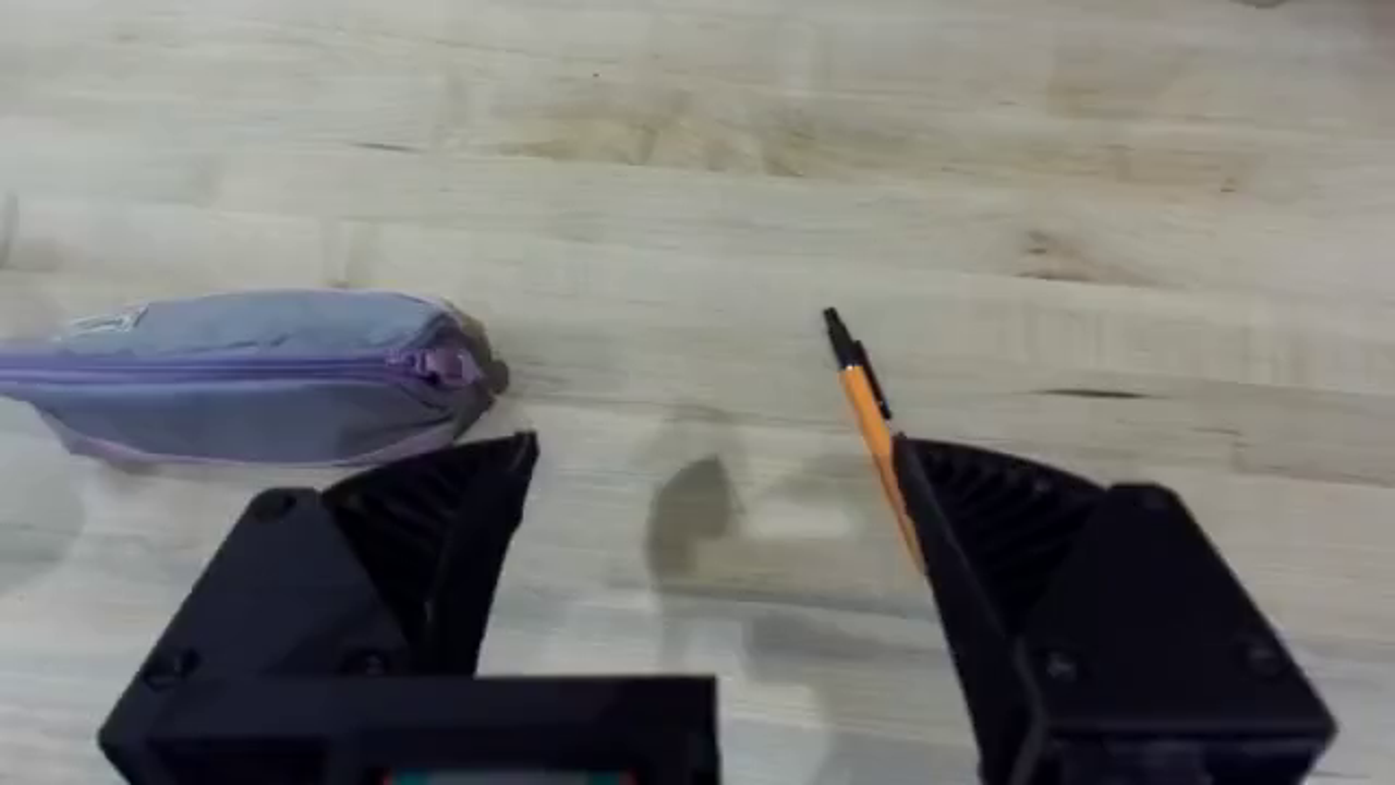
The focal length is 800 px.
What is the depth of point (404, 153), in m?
0.45
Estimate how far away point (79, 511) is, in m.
0.43
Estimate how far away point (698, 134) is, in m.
0.44
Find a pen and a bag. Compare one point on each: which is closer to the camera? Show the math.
Pen: pixel (851, 352), depth: about 41.1 cm
Bag: pixel (258, 378), depth: about 34.0 cm
Depths: 34.0 < 41.1
Closer: bag
